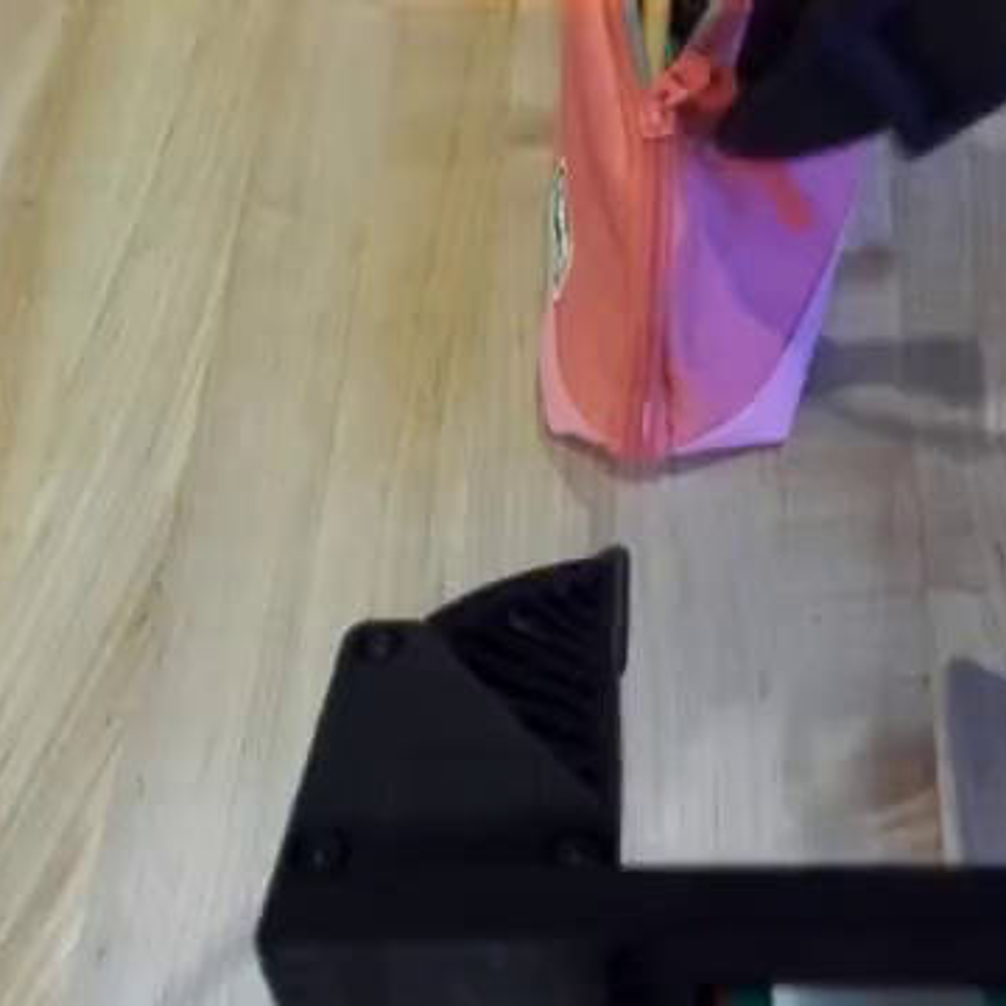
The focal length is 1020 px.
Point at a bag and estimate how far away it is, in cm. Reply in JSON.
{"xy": [694, 233], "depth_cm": 25.9}
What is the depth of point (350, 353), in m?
0.34
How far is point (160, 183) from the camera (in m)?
0.37
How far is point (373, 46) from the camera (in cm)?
38.8
